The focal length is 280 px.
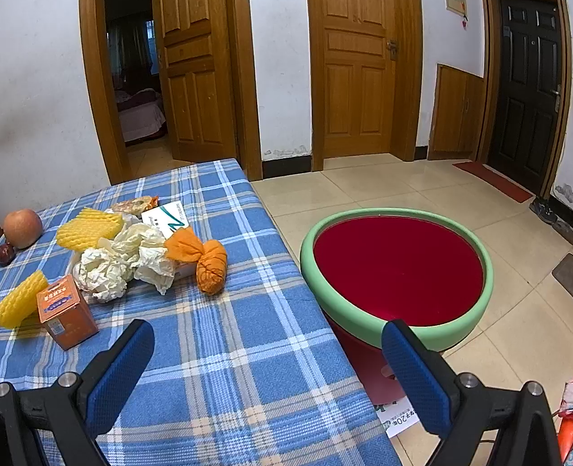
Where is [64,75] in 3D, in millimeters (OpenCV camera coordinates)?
(-1224, -915, 984)

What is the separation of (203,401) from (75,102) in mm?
1714

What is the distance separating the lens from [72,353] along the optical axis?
6.95 inches

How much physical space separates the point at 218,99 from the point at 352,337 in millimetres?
1861

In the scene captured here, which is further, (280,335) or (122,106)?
(122,106)

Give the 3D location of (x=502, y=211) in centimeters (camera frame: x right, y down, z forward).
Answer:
(150.9, -16.2, 148.9)

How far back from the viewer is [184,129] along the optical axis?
2.049m

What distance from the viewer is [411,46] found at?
1625 millimetres

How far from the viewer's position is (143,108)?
2.790 metres

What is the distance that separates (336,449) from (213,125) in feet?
6.695

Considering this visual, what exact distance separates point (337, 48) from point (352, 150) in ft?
2.765

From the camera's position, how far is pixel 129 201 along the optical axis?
0.367 meters

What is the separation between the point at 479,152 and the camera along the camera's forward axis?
88.82 inches

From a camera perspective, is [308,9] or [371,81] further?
[371,81]

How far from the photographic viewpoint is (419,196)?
1613 millimetres

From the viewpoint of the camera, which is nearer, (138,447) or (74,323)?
(138,447)

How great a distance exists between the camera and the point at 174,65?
5.705 ft

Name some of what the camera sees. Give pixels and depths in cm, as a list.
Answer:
- orange carton (65, 312): 16.9 cm
- green-white box (166, 217): 28.2 cm
- orange wrapper (207, 260): 23.8 cm
- green-rimmed red basin (396, 274): 45.0 cm
- paper slip (398, 418): 46.2 cm
